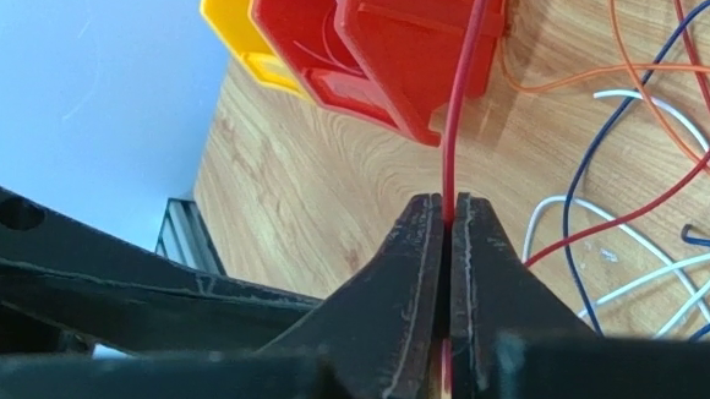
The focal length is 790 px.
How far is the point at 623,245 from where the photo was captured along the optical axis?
262 mm

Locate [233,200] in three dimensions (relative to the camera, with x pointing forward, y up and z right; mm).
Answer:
(663, 1, -97)

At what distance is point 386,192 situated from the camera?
42.1 centimetres

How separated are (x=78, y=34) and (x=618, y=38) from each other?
1.929ft

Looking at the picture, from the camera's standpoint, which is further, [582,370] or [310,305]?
[310,305]

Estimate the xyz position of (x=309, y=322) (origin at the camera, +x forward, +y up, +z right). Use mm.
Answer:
(88, -13, -5)

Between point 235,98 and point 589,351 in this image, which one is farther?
point 235,98

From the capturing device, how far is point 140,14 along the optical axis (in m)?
0.748

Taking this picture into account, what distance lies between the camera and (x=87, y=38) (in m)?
0.744

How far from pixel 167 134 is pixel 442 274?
732mm

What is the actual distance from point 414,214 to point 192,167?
0.725 metres

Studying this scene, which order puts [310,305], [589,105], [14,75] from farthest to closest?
[14,75]
[589,105]
[310,305]

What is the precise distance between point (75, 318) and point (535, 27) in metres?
0.214

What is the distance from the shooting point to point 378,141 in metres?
0.435

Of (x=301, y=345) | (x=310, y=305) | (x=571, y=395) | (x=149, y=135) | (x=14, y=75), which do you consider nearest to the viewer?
(x=571, y=395)

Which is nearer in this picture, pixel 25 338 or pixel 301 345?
pixel 301 345

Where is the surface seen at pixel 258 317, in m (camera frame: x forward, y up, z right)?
(0.184, -0.026, -0.021)

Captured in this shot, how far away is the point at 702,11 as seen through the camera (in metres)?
0.240

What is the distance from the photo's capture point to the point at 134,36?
755mm

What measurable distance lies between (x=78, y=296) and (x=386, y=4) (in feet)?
0.569

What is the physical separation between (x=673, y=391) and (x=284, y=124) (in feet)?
1.796

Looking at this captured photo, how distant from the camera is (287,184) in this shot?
0.556 metres

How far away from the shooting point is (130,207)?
831 millimetres
